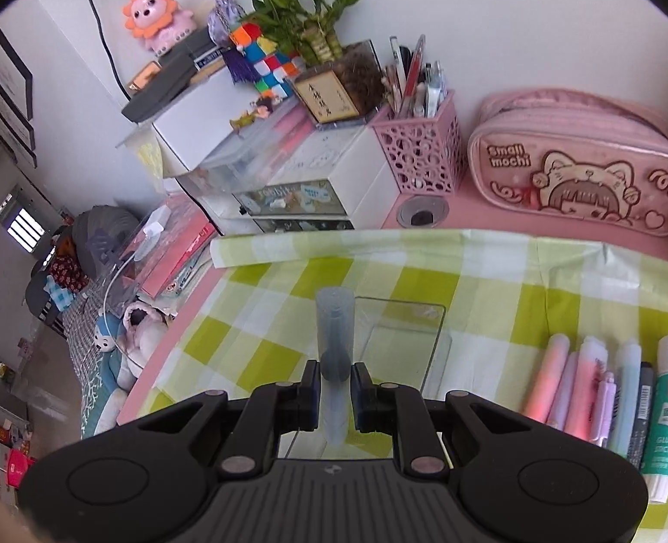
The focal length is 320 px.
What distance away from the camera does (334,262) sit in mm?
344

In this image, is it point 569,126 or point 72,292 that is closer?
point 569,126

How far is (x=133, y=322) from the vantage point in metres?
0.727

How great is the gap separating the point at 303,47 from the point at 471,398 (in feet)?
1.100

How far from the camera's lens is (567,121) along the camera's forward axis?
7.22 inches

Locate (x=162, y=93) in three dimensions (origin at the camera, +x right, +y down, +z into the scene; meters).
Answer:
(-0.180, -0.192, 0.269)

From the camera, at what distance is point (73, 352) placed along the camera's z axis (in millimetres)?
1441

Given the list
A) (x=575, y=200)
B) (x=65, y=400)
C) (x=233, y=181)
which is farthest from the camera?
(x=65, y=400)

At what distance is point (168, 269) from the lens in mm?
602

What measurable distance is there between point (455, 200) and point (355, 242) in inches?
4.93

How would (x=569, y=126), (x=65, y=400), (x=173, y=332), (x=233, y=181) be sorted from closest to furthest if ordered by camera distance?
(x=569, y=126) → (x=233, y=181) → (x=173, y=332) → (x=65, y=400)

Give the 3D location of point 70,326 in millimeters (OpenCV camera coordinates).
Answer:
(-1942, 361, 1761)

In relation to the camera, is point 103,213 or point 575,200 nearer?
point 575,200

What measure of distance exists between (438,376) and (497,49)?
1.000ft

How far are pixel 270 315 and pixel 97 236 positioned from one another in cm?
56.3

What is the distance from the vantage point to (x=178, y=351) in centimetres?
36.8

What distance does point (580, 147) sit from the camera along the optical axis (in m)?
0.183

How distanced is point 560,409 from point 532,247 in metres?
0.134

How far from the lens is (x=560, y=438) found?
0.054 metres

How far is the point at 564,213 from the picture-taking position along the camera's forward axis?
0.778ft

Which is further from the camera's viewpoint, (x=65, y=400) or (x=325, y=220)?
(x=65, y=400)

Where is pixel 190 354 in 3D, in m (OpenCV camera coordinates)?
(-0.174, 0.098, 0.355)

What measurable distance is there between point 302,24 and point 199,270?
1.622 ft
